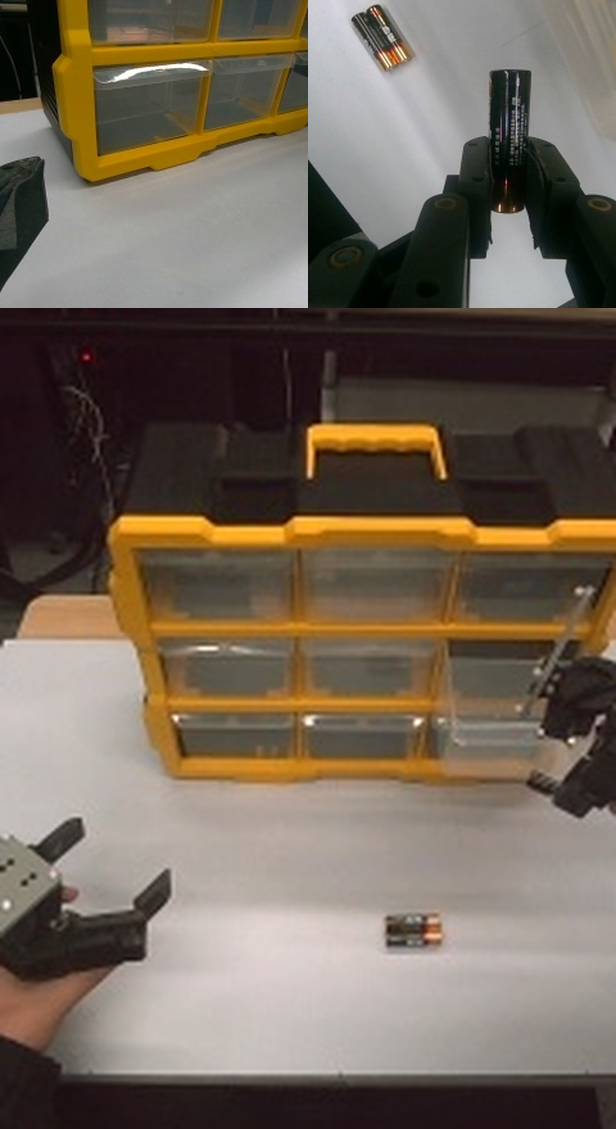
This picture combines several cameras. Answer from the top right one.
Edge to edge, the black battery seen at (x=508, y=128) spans 0.5 in.
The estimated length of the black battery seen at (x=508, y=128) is 2.1 in.
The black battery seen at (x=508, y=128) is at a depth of 3.9 in.
